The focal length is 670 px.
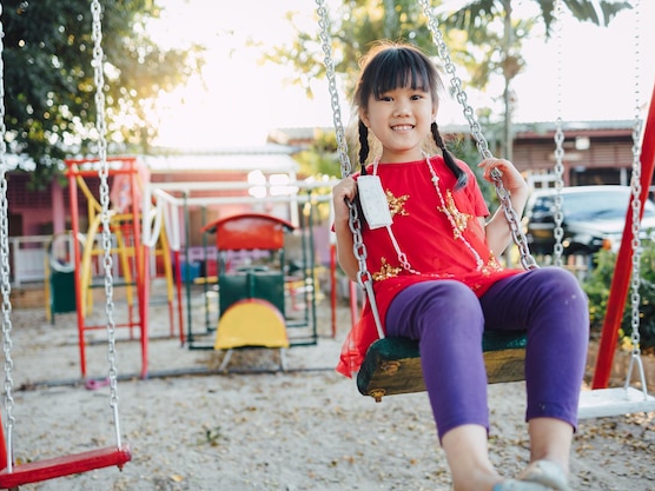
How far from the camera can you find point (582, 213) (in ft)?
27.0

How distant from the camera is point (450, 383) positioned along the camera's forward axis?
1.31 meters

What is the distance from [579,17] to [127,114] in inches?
249

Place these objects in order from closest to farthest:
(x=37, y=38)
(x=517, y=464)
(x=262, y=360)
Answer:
1. (x=517, y=464)
2. (x=262, y=360)
3. (x=37, y=38)

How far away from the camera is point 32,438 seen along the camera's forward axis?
11.3ft

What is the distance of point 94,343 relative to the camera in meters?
6.58

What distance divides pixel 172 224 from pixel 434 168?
444 cm

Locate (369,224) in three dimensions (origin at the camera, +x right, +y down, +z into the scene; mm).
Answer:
(109, -55, 1738)

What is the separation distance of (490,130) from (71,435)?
5836mm

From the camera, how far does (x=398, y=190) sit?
1916 millimetres

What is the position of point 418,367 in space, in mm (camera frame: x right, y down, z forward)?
(219, 294, 1607)

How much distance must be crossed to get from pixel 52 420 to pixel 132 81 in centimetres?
556

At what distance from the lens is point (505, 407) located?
3778 millimetres

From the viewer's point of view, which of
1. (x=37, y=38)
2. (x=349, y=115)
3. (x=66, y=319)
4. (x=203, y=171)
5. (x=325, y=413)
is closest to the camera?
(x=349, y=115)

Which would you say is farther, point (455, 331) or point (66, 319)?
point (66, 319)

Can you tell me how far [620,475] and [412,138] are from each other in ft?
5.58

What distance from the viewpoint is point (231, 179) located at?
46.6 ft

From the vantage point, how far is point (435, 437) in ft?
10.8

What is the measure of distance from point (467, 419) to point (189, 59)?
8.58 m

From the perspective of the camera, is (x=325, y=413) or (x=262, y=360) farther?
(x=262, y=360)

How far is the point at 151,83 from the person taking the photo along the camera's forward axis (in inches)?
336

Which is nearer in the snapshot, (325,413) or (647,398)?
(647,398)

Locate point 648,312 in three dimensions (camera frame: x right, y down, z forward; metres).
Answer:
(2.08, 0.43, 4.35)
